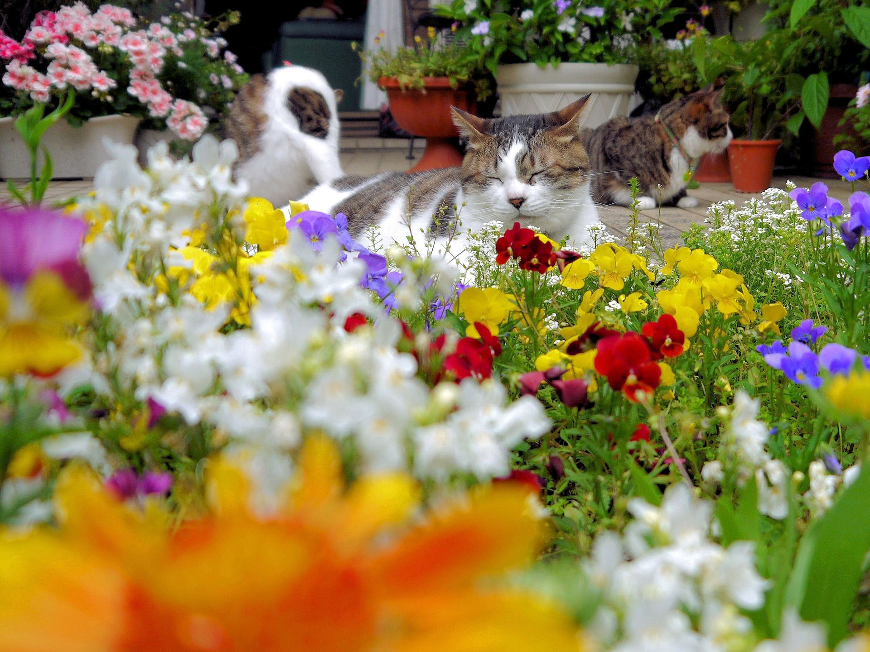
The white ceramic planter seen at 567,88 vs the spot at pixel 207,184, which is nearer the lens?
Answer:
The nearer one is the spot at pixel 207,184.
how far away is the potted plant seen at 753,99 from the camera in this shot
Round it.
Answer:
About 9 ft from the camera.
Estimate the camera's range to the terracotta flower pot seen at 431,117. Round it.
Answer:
9 ft or so.
